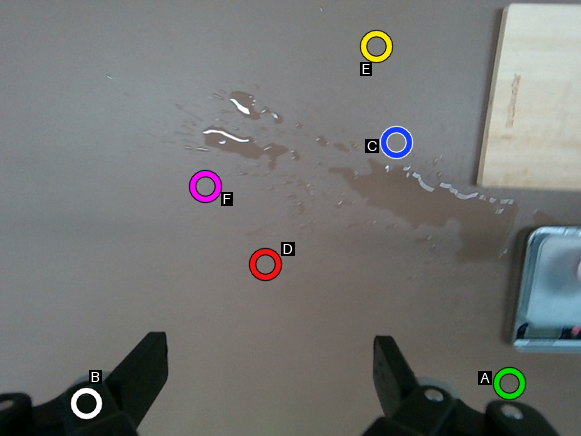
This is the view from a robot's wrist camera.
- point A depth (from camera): 59.9cm
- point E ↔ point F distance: 31.6cm
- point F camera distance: 53.4cm
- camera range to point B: 10.2cm
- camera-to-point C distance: 51.4cm
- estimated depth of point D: 56.0cm
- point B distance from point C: 49.3cm
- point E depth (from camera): 48.5cm
